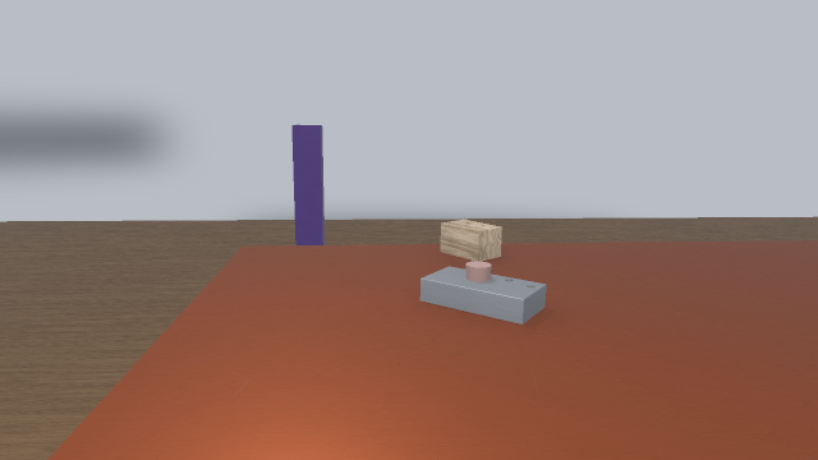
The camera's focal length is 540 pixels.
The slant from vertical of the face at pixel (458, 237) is 0°.
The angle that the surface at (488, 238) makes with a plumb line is 0°.
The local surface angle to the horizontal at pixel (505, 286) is 0°.
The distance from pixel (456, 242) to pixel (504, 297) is 24 centimeters.
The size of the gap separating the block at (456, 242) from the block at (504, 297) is 12 centimeters.
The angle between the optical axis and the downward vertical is 78°.
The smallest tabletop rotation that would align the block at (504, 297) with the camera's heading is 56°.
